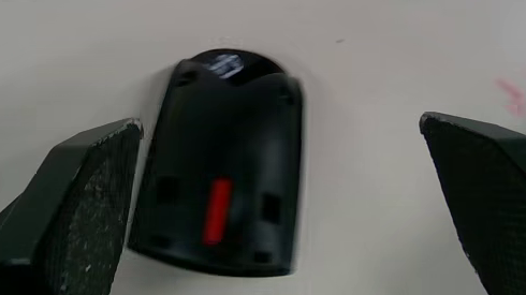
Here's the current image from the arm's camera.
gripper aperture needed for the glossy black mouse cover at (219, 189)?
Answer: approx. 59 millimeters
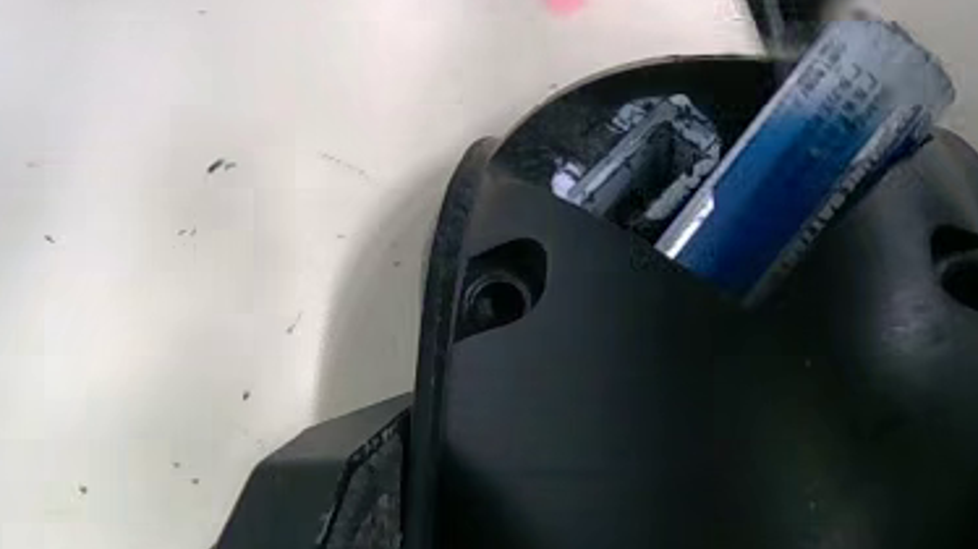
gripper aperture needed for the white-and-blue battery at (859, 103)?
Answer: approx. 11 millimeters
